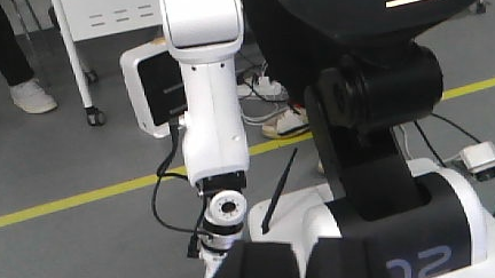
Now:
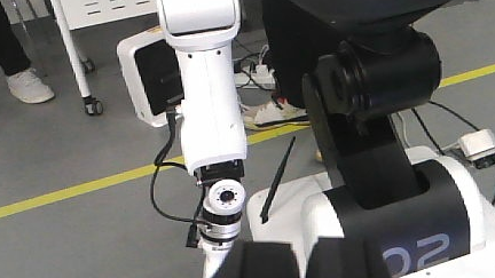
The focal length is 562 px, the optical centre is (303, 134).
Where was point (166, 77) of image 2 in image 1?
[169, 88]
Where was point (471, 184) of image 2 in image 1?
[472, 196]
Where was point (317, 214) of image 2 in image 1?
[319, 225]
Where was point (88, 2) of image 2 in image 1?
[93, 14]
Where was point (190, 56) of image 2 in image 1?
[194, 69]
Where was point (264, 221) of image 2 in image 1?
[264, 231]
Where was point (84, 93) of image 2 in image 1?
[86, 103]
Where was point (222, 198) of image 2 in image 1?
[224, 209]
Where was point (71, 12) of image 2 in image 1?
[75, 23]
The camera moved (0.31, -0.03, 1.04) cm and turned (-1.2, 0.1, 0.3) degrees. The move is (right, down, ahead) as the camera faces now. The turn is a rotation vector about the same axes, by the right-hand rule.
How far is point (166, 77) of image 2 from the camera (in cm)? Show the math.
Same point in image 1: (169, 88)
Lens distortion: small
With the camera's turn undone = (169, 88) rotated by (1.2, -0.1, -0.3) degrees = (167, 77)
Parallax in x = 167 − 166 = 1 px, too small to triangulate
Depth by eye ≈ 217.1 cm
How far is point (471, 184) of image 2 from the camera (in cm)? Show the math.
Same point in image 1: (472, 196)
Lens distortion: small
With the camera's turn undone = (472, 196) rotated by (1.2, -0.1, -0.3) degrees = (471, 183)
Parallax in y = 183 − 184 = -1 px, too small to triangulate
Depth by eye ≈ 95.4 cm
